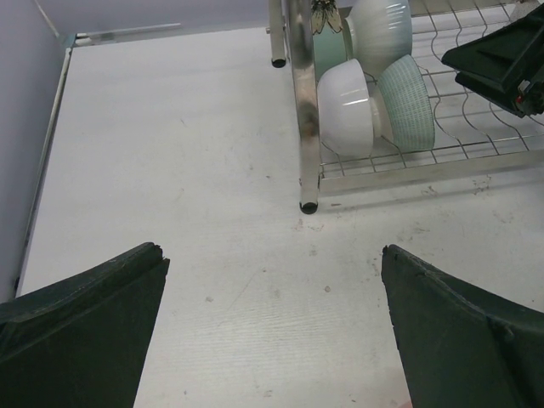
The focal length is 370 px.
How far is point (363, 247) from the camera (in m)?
0.444
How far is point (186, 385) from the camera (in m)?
0.383
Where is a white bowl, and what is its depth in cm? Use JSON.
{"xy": [344, 104], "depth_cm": 38.2}
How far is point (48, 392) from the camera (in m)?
0.077
